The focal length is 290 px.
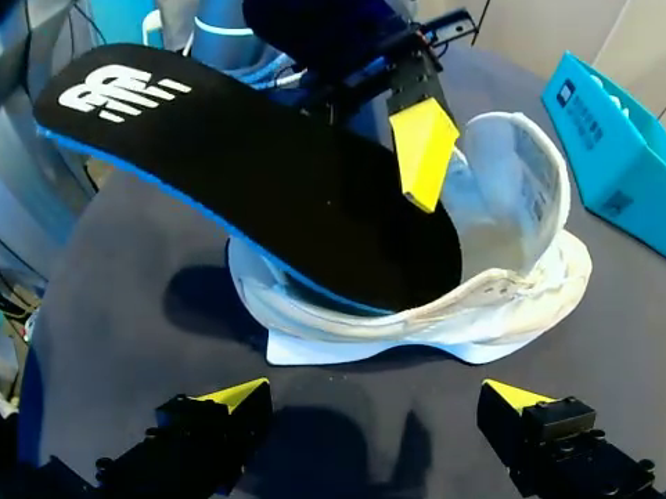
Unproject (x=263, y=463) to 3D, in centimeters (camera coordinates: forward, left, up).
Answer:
(15.9, 5.5, -14.5)

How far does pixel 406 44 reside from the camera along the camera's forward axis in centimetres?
11.9

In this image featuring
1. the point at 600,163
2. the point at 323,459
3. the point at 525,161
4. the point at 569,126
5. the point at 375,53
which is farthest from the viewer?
the point at 569,126

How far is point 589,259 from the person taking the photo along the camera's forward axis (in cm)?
17.7

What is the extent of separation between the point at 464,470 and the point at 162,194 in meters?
0.384

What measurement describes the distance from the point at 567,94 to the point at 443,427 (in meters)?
0.580

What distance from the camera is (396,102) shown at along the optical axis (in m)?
0.108

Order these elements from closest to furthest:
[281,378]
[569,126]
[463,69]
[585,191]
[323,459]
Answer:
[323,459]
[281,378]
[585,191]
[569,126]
[463,69]

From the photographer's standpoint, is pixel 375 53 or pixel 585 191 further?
pixel 585 191

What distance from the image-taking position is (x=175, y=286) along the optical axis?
8.95 inches

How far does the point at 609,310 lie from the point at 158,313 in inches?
18.20

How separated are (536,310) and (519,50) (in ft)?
5.913

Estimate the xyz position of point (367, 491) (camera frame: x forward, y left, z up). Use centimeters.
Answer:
(14.8, -1.7, -16.5)

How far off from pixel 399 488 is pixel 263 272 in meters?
0.172

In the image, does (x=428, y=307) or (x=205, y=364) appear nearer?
(x=428, y=307)

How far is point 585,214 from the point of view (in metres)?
0.284

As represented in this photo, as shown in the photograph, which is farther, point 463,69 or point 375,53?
point 463,69

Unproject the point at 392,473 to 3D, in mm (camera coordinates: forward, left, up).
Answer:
(155, -36, -154)

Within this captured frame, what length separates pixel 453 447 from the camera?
6.36 inches

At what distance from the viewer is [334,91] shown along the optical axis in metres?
0.150

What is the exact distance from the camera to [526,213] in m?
0.118

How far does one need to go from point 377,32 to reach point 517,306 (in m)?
0.185

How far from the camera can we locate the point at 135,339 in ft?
0.662
